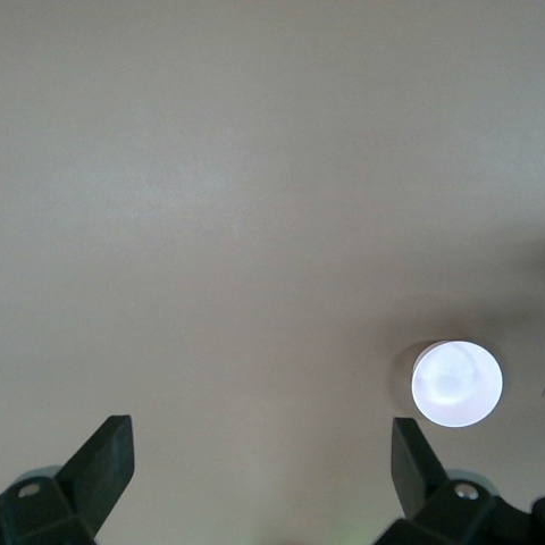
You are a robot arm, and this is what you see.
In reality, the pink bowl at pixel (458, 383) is twelve centimetres wide.
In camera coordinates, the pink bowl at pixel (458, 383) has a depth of sixty-two centimetres.
